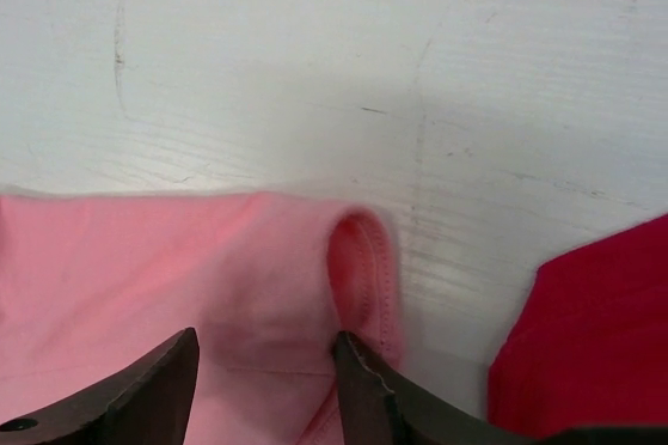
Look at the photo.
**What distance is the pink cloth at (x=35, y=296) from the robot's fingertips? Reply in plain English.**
Approximately 0.112 metres.

